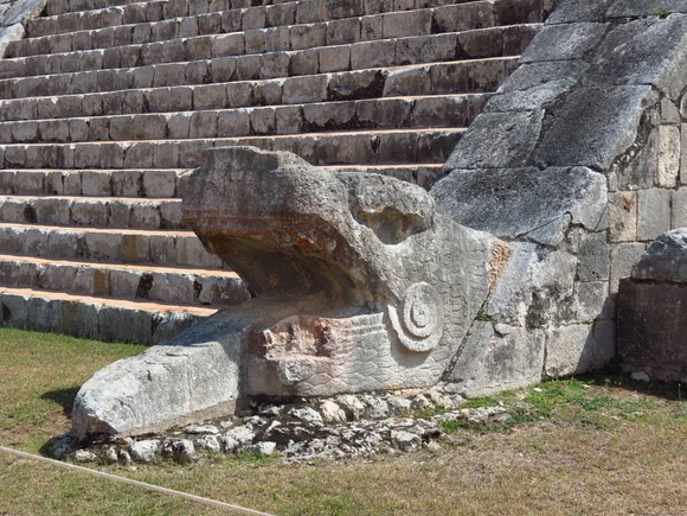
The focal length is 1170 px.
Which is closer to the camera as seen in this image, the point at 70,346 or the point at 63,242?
the point at 70,346

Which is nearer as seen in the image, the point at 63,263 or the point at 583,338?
the point at 583,338

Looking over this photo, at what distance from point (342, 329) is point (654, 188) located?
231 cm

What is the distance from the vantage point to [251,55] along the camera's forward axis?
1078 centimetres

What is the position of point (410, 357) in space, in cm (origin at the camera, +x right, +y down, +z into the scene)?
(33, 49, 576)

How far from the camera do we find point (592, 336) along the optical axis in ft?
21.3

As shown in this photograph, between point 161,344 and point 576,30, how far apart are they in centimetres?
356

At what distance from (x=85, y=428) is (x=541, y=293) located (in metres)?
2.48

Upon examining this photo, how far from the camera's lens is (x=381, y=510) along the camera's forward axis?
420 cm

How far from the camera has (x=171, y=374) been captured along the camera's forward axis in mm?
5251

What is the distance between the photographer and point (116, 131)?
1092cm

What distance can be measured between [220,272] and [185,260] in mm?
534

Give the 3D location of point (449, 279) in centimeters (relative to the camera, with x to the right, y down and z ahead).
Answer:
(53, 11, 584)

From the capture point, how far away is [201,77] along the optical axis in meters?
11.1

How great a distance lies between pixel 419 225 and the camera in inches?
224

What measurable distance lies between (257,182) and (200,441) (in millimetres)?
1167

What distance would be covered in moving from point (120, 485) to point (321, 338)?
1.30 meters

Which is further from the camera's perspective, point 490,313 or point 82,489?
point 490,313

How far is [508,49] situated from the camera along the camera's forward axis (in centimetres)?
882

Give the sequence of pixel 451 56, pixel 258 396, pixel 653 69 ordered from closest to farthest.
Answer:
pixel 258 396 → pixel 653 69 → pixel 451 56

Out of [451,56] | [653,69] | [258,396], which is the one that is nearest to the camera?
[258,396]

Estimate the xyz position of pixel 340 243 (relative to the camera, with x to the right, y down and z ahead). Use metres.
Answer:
(-0.01, -0.06, 5.36)

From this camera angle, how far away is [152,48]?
469 inches
